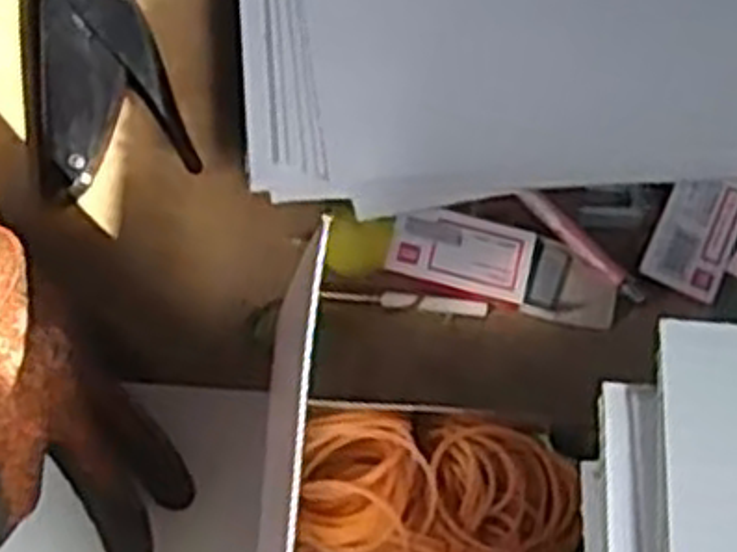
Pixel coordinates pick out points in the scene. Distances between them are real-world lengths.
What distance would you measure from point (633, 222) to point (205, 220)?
0.22 meters

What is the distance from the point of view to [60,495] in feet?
1.74

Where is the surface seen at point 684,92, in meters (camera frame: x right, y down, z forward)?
(0.164, -0.095, 0.634)

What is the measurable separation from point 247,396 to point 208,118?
152 mm

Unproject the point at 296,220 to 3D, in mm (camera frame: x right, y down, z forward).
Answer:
(-36, -28, 604)

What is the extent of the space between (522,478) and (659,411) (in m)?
0.12

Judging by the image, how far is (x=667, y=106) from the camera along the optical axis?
629mm

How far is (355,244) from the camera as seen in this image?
1.947ft

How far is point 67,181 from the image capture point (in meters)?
0.60

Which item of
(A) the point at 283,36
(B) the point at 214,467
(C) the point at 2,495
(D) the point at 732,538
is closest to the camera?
(D) the point at 732,538

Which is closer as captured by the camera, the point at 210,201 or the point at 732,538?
the point at 732,538

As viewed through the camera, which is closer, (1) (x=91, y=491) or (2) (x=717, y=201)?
(1) (x=91, y=491)

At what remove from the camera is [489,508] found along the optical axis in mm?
500

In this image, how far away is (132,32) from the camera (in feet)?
2.02

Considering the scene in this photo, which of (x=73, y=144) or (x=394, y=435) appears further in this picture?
(x=73, y=144)

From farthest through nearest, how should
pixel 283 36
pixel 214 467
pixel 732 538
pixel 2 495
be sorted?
pixel 283 36 → pixel 214 467 → pixel 2 495 → pixel 732 538

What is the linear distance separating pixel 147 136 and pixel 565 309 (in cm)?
22.8

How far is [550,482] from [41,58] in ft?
1.06

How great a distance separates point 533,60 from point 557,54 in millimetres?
15

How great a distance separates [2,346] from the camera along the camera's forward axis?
458 mm

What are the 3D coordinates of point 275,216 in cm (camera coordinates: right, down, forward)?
(-4.6, -3.0, 60.7)

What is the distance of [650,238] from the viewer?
60.9 cm

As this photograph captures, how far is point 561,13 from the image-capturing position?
64.9 cm
